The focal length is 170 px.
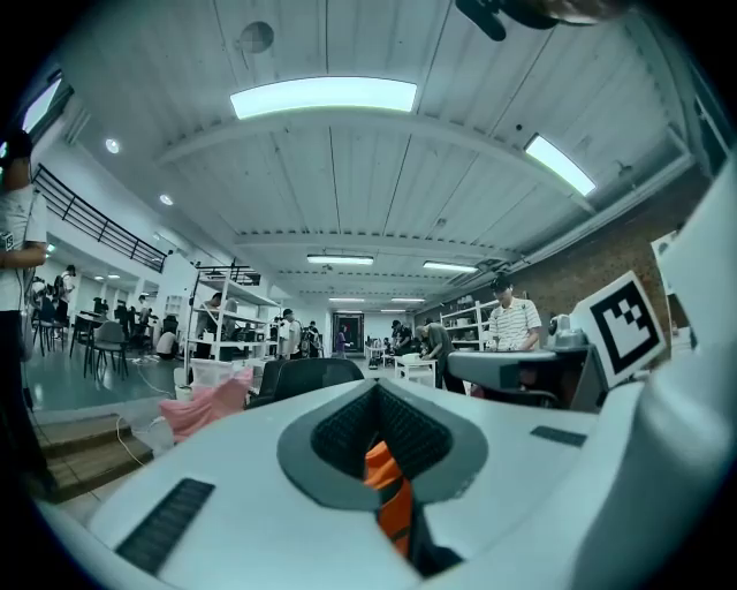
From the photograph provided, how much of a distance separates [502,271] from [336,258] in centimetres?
366.2

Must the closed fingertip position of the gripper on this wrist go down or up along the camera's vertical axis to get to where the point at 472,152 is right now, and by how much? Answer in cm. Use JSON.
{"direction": "up", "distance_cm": 149.1}

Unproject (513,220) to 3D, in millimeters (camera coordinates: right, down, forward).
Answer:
(2333, -1192, 2263)

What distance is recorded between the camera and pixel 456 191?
6.229 feet

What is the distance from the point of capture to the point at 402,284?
4703 millimetres

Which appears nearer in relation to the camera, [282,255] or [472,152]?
[472,152]

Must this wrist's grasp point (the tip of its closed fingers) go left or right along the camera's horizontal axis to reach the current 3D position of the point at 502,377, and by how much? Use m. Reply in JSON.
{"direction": "right", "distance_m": 0.105}

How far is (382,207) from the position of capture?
7.469ft

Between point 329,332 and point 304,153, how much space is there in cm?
438.2

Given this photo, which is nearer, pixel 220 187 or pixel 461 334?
pixel 220 187

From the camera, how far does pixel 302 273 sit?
4469 mm

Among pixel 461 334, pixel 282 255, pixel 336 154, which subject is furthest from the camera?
pixel 461 334

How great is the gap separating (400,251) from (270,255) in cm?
280.3

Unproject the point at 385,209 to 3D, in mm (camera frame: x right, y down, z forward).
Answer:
(207, -1184, 2301)

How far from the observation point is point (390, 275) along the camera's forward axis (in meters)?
4.613

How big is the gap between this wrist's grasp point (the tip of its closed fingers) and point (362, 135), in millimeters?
1905

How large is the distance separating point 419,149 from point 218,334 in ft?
10.284

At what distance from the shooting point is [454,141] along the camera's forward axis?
109.7 centimetres

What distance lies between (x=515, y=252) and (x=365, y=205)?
3.487 m

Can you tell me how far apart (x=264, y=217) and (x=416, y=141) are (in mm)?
2337

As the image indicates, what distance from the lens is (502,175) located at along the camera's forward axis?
60.06 inches

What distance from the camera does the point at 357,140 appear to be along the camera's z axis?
4.328ft

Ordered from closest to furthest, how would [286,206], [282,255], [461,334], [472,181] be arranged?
[472,181] < [286,206] < [282,255] < [461,334]

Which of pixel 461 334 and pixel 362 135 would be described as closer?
pixel 362 135

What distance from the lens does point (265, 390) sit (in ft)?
4.104

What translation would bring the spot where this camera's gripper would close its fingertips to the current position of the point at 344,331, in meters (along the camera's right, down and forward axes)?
(-0.761, 1.068, 4.921)

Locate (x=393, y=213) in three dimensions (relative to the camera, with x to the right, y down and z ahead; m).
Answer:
(0.331, -1.160, 2.394)
